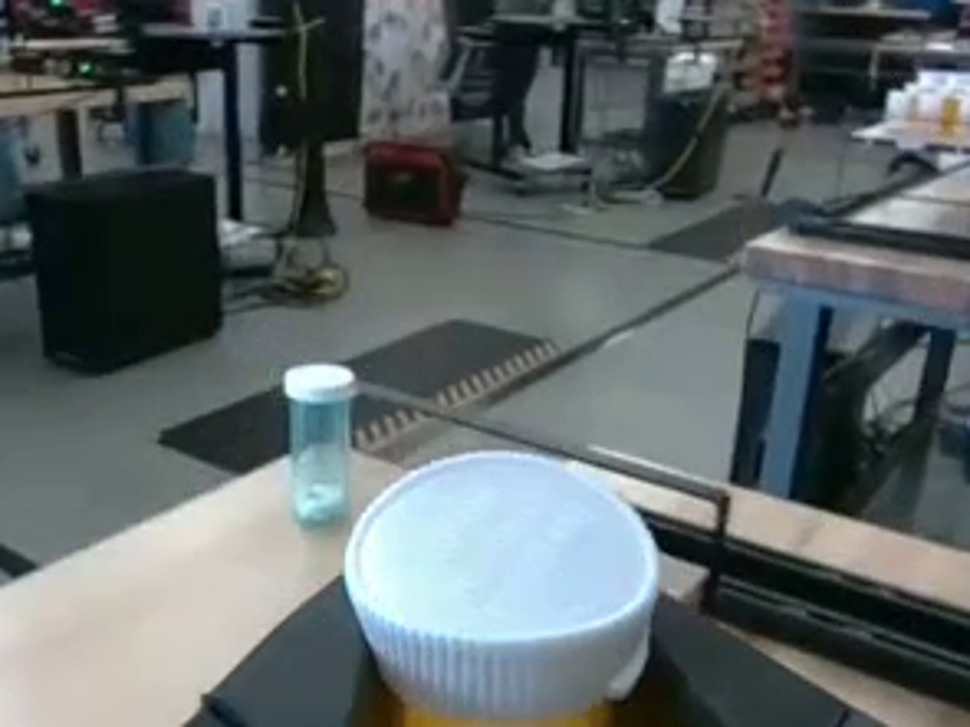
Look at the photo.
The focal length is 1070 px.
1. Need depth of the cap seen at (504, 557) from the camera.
Around 0.090 m
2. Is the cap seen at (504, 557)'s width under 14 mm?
No
